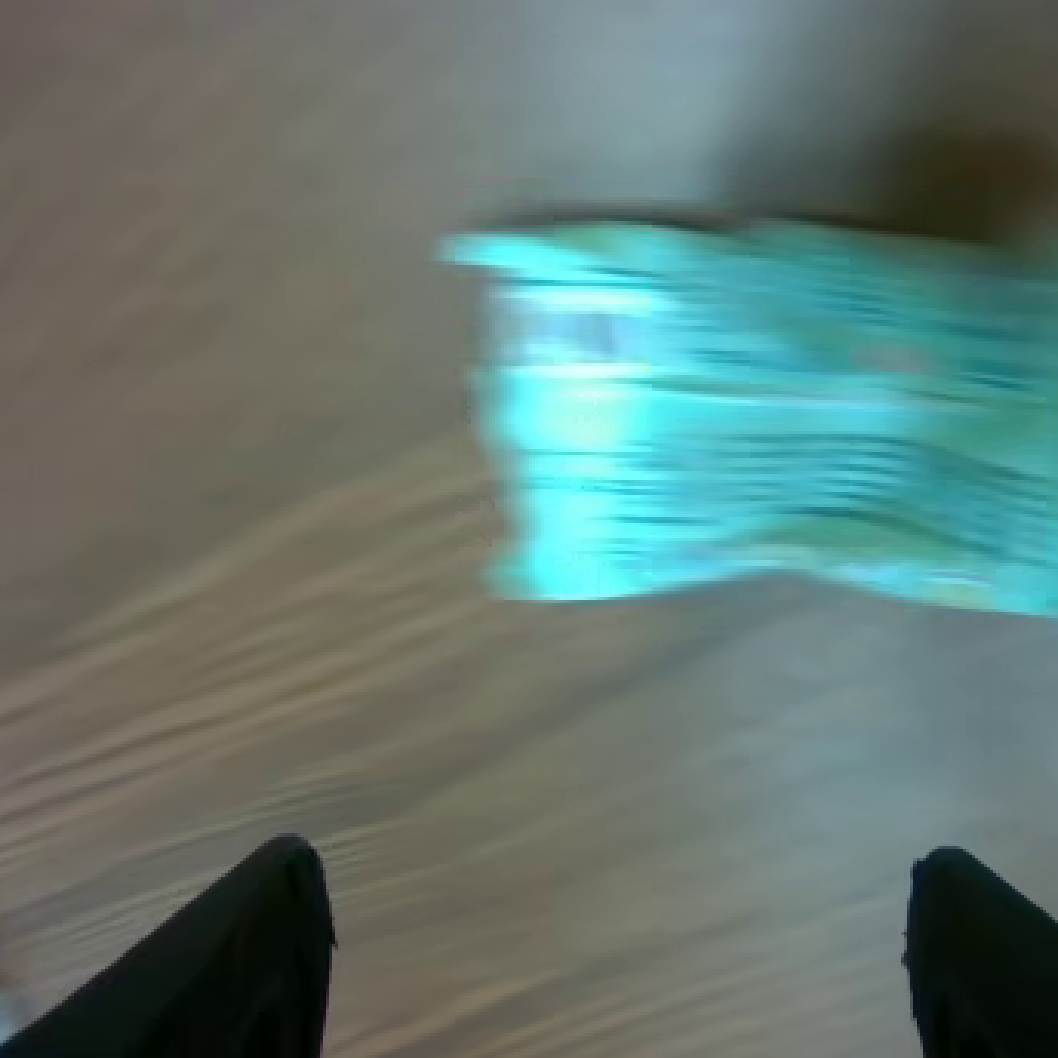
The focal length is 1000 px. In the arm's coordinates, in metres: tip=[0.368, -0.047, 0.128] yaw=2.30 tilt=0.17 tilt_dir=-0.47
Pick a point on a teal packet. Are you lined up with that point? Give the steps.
Teal packet: pixel (785, 395)
Spot straight below the gripper: (737, 445)
Offset right in the picture ≈ 0.009 m
Offset up in the picture ≈ 0.010 m
Picture right, in the arm's axes = (cos(yaw), sin(yaw)) = (cos(2.30), sin(2.30)) = (-0.666, 0.746)
Picture up, in the arm's axes = (-sin(yaw), cos(yaw)) = (-0.746, -0.666)
Move = offset right * picture right + offset up * picture up = 0.009 * (-0.666, 0.746) + 0.010 * (-0.746, -0.666) = (-0.013, 0.000) m
Goal = tip + move = (0.368, -0.047) + (-0.013, 0.000) = (0.355, -0.047) m
Distance to move = sqrt((-0.013)^2 + 0.000^2) = 0.013 m
Lined up (within 0.02 m)? 0.013 < 0.02, so yes
